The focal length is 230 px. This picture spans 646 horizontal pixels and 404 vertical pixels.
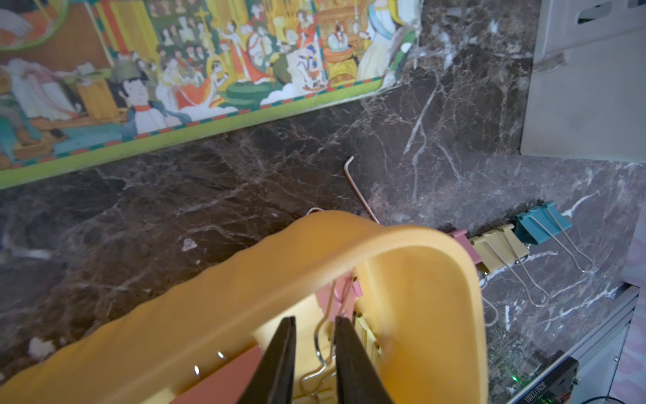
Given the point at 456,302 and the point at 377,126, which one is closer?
the point at 456,302

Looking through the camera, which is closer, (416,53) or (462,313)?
(462,313)

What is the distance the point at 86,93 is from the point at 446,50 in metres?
0.18

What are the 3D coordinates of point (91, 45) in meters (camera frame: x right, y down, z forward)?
(-0.078, -0.051, 0.079)

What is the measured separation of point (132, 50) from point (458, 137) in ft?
0.61

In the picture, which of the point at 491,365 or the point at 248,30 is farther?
the point at 491,365

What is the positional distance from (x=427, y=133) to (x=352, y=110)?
0.06 metres

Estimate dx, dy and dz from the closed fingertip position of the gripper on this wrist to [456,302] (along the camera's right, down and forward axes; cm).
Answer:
(6.3, -0.8, 0.5)

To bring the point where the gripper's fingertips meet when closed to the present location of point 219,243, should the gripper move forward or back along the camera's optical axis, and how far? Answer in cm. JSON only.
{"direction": "forward", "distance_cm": 2.0}

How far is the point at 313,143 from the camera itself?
0.12m

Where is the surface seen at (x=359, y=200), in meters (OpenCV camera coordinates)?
(0.027, -0.001, 0.140)

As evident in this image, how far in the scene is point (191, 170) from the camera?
0.338 ft

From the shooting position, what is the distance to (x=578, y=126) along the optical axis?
0.16 m

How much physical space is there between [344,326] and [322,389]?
0.11 meters

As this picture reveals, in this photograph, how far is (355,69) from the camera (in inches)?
4.20

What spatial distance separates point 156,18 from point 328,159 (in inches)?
3.49

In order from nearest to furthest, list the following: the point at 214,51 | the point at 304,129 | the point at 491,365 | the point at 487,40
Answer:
the point at 214,51 → the point at 304,129 → the point at 487,40 → the point at 491,365

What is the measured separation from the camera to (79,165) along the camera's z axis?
85 millimetres

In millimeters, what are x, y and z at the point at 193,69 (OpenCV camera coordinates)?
(-48, -49, 89)

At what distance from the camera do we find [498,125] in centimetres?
17.1

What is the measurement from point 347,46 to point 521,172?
195mm

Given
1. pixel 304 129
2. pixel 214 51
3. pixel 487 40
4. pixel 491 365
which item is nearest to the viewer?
pixel 214 51

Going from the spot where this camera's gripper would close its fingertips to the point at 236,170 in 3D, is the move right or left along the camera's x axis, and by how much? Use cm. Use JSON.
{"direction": "left", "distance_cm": 3.9}

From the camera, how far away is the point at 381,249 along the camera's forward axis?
0.07 m

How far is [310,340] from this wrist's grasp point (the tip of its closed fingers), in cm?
6.1

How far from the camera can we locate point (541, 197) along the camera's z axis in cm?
21.9

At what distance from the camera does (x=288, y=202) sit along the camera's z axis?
0.405ft
